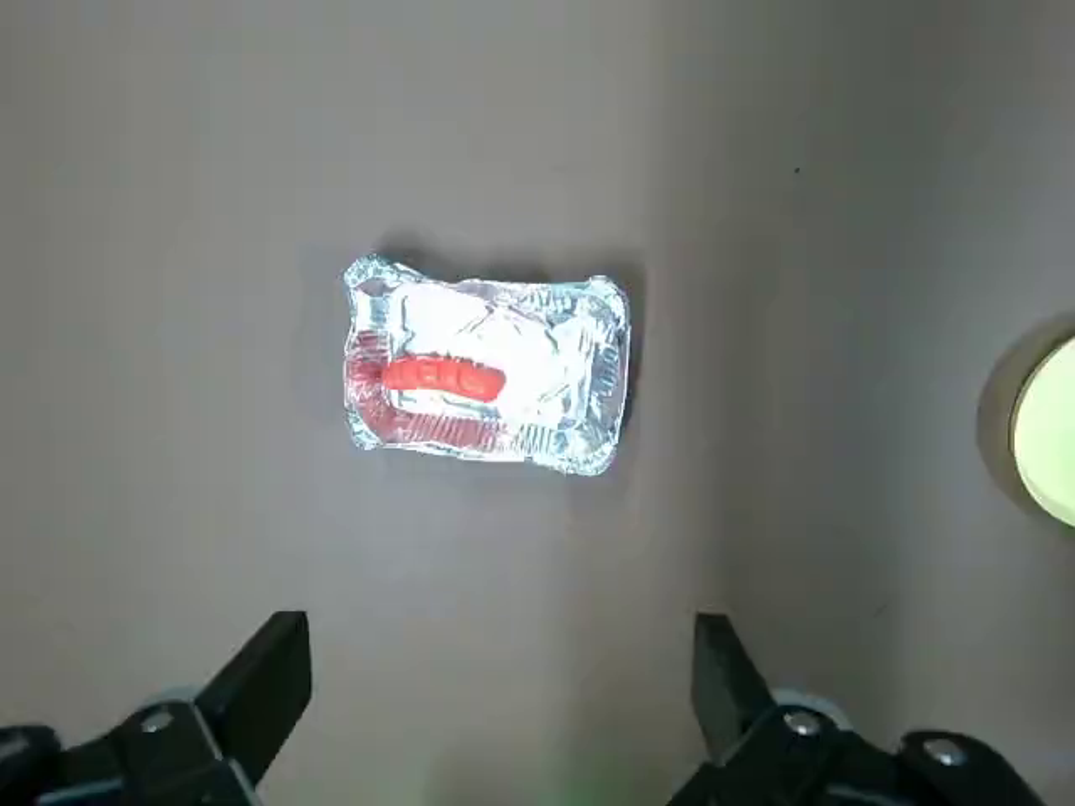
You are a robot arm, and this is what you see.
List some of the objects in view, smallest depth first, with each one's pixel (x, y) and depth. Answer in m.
silver foil tray: [560, 353]; 0.536 m
red sausage: [466, 378]; 0.545 m

